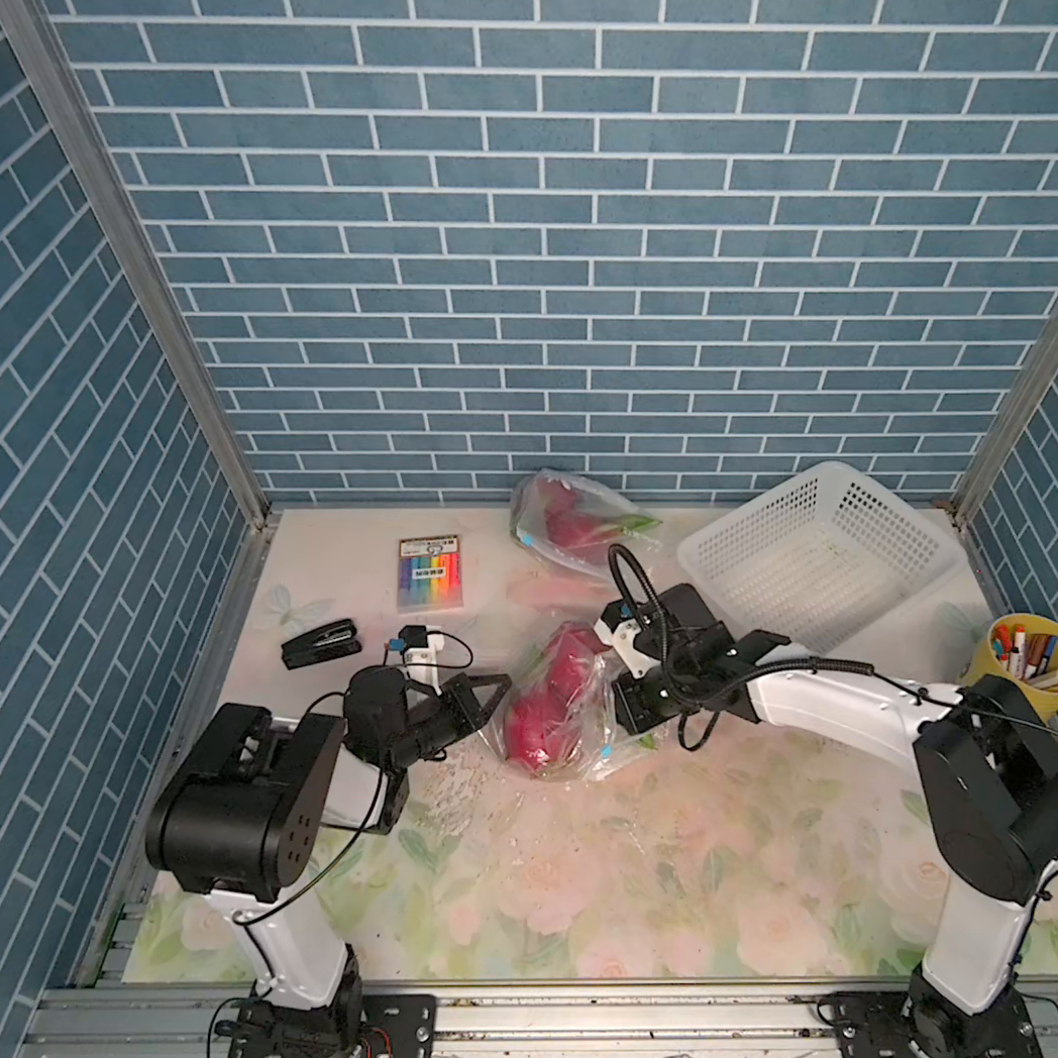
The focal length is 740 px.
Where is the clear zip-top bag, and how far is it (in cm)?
(561, 718), 82.3 cm
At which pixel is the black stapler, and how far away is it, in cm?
(335, 640), 104.3 cm
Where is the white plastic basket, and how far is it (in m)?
(821, 555), 1.171 m
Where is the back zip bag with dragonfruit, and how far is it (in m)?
(562, 517), 1.070 m
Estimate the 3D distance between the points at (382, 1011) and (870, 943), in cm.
52.5
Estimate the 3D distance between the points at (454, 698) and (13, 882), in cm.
46.0
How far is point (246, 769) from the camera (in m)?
0.56
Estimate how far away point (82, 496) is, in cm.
83.7
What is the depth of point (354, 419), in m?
1.13
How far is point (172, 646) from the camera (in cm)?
102.4
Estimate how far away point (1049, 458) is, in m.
1.07
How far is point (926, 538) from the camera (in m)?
1.08
